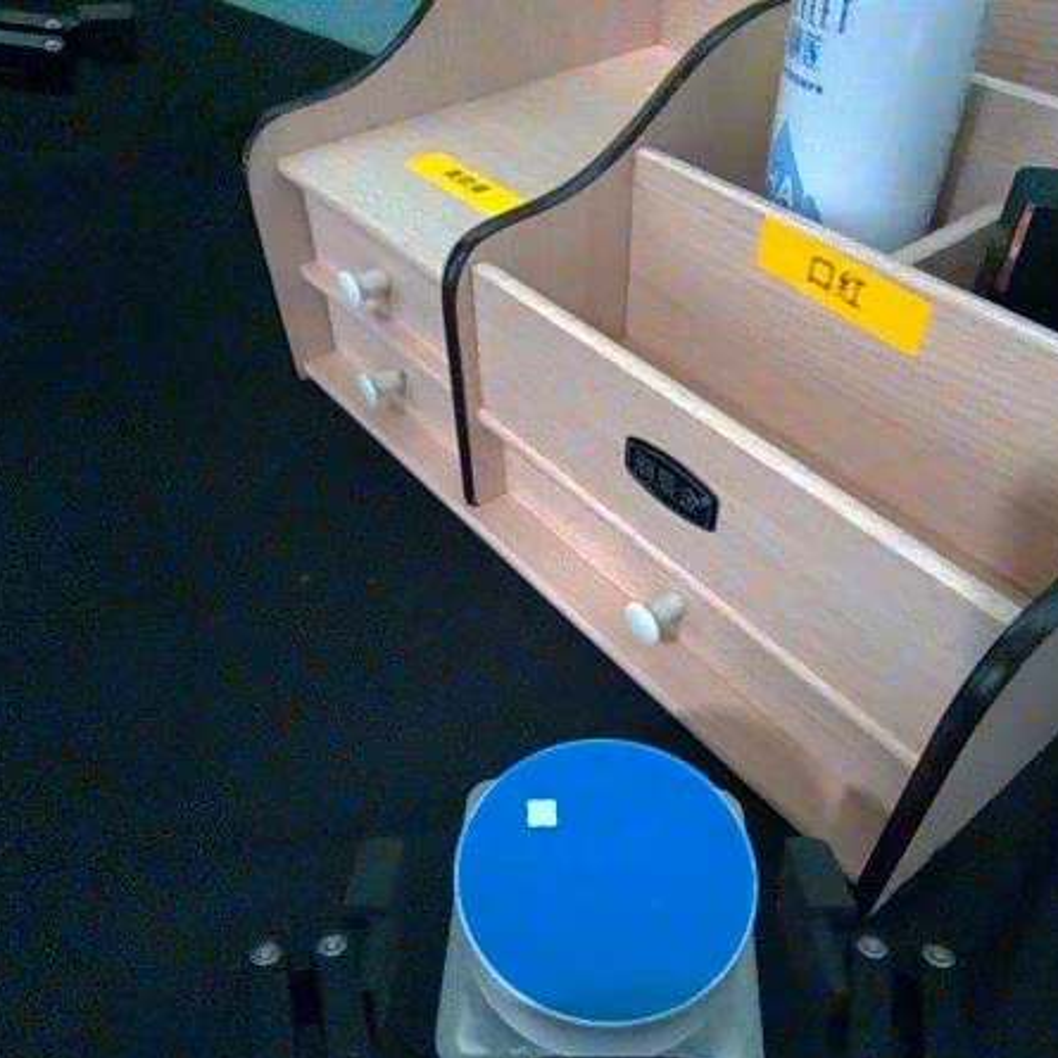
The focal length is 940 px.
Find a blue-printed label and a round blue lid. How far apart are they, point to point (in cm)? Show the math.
Blue-printed label: at (878, 98), depth ≈ 21.1 cm
Round blue lid: at (605, 888), depth ≈ 16.2 cm
Offset across the image ≈ 17.5 cm
Depth offset = 21.1 - 16.2 = 4.9 cm
Total distance = √(offset across the image² + depth offset²) = √(17.5² + 4.9²) = 18.2 cm
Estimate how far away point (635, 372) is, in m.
0.209
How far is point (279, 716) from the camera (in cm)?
25.7
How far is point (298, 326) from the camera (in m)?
0.346
